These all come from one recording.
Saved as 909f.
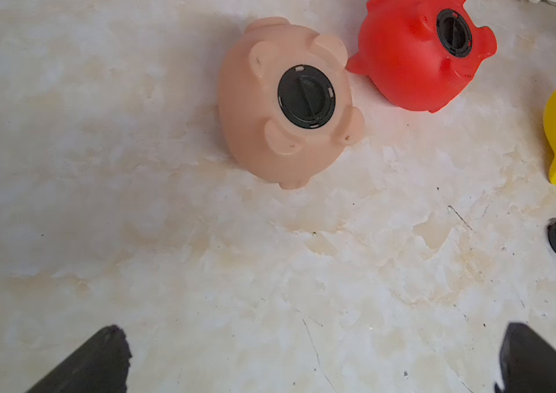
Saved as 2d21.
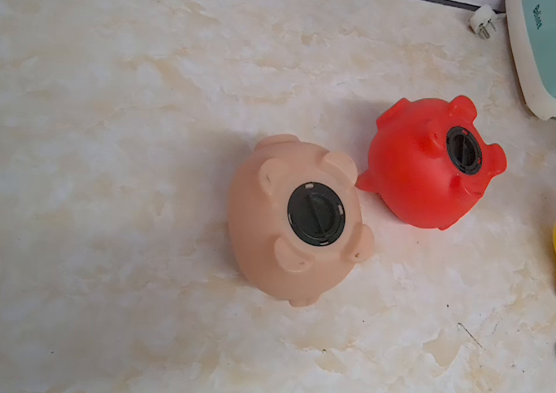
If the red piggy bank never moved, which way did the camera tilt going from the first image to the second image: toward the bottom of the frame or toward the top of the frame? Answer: toward the top of the frame
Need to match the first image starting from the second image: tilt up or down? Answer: down
